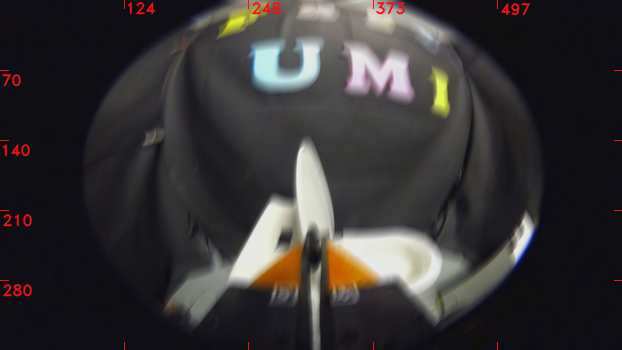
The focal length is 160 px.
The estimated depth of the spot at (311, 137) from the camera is 648 mm.
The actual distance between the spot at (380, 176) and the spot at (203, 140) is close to 884 mm.
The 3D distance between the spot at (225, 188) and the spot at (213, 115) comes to 409 mm.
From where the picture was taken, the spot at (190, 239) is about 713 mm away.
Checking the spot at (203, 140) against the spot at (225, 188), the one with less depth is the spot at (203, 140).
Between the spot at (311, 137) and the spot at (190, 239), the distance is 1003 mm.
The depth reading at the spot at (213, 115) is 539 mm.
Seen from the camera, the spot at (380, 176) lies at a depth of 763 mm.
